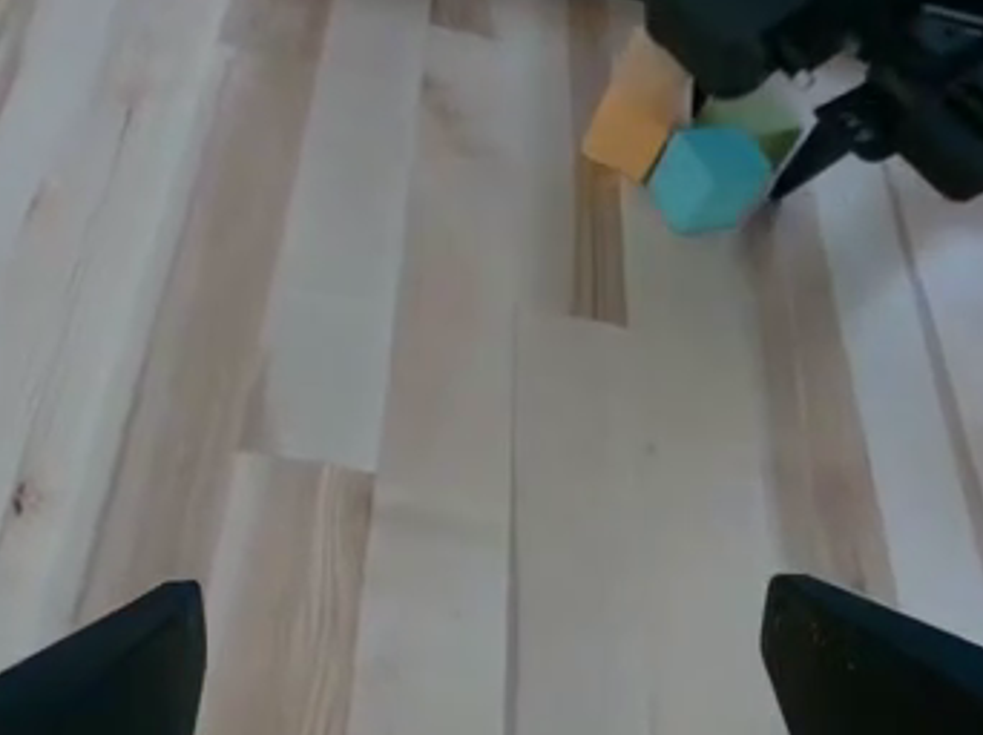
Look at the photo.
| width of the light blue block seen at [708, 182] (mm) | 41 |
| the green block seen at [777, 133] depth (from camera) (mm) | 382 |
